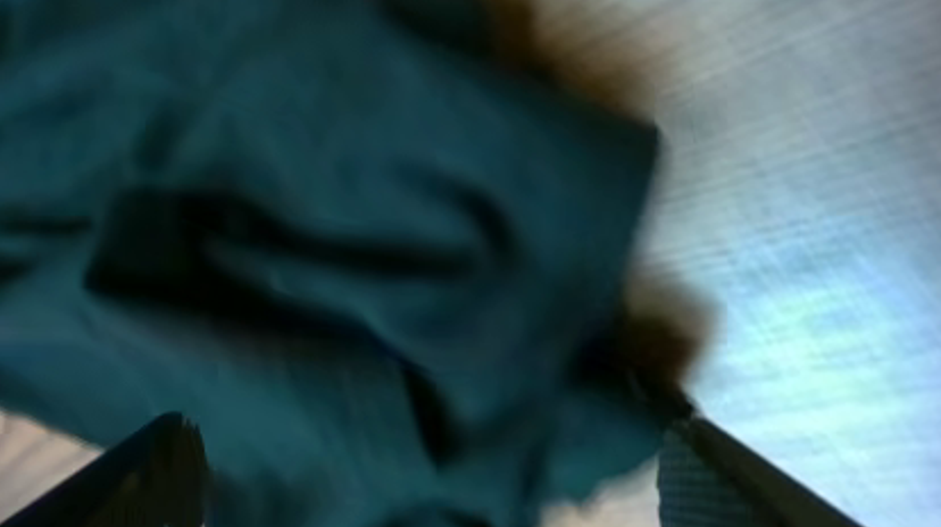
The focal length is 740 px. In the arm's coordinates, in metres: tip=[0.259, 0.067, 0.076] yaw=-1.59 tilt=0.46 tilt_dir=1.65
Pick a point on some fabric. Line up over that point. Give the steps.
Fabric: at (142, 173)
Going straight down, the gripper lands at: (598, 196)
Gap right in the picture ~ -0.135 m
Gap up in the picture ~ -0.023 m (measured in the arm's xy plane; from this camera angle, the point appears above the landing spot)
Picture right, in the arm's axes = (cos(yaw), sin(yaw)) = (cos(-1.59), sin(-1.59)) = (-0.019, -1.000)
Picture up, in the arm's axes = (-sin(yaw), cos(yaw)) = (1.000, -0.019)
Move = gap right * picture right + gap up * picture up = -0.135 * (-0.019, -1.000) + (-0.023) * (1.000, -0.019) = (-0.020, 0.135) m
Target = tip + move = (0.259, 0.067) + (-0.020, 0.135) = (0.239, 0.202) m
Distance to move = sqrt((-0.020)**2 + 0.135**2) = 0.136 m
Lined up before the move (within 0.02 m)? 0.136 >= 0.02, so no
